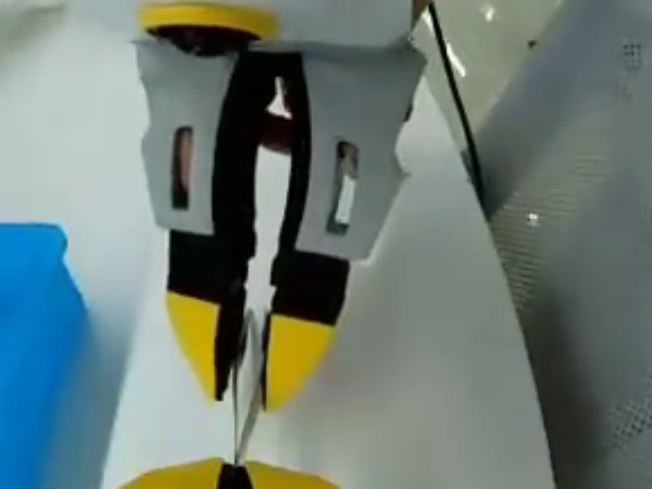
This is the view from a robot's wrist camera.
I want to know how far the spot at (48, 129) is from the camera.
I'd estimate 331 mm.

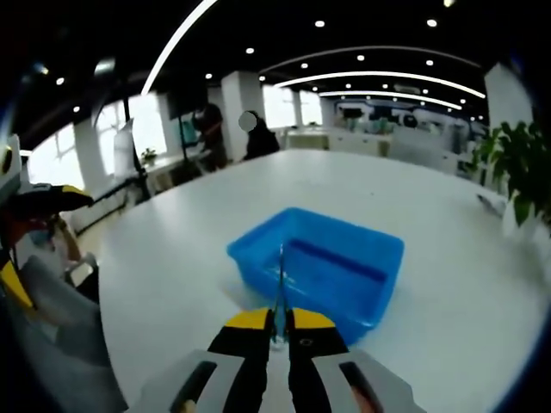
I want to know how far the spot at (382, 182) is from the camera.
I'd estimate 494 mm.

